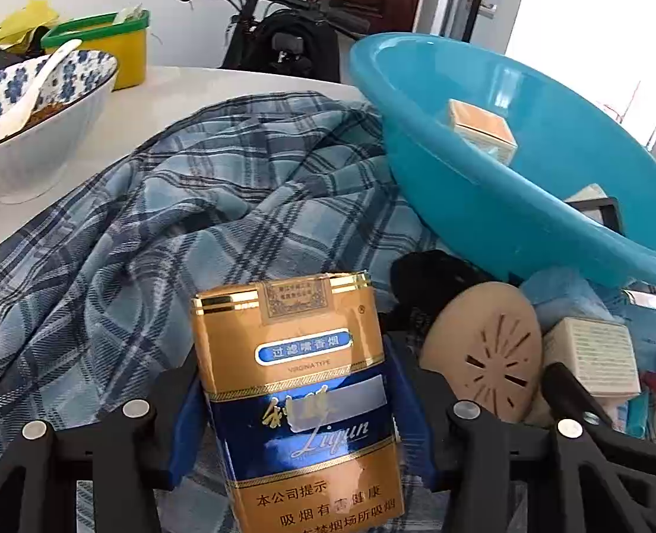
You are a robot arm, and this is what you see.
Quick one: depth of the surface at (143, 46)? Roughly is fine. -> about 342 mm
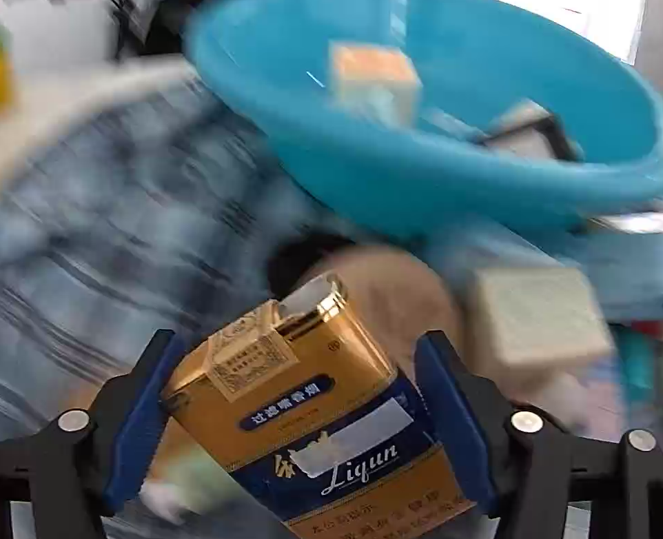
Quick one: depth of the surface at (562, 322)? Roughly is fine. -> about 150 mm
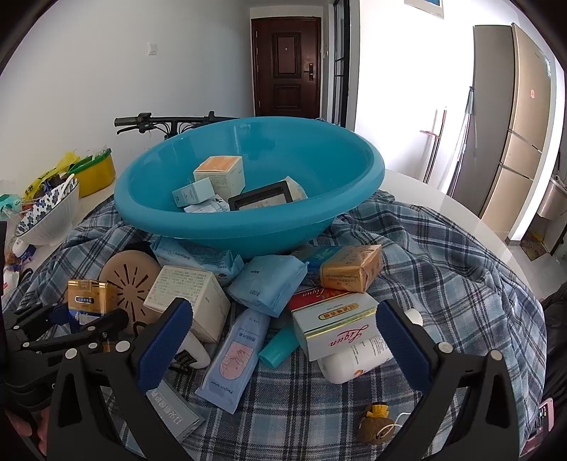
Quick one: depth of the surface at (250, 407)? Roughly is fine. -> about 125 mm
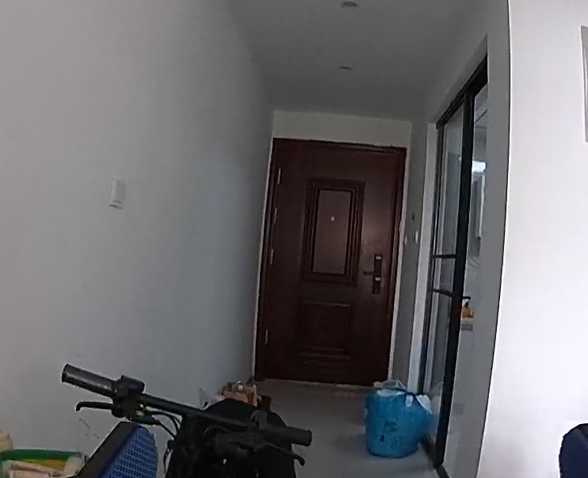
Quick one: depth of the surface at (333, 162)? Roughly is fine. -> about 4433 mm
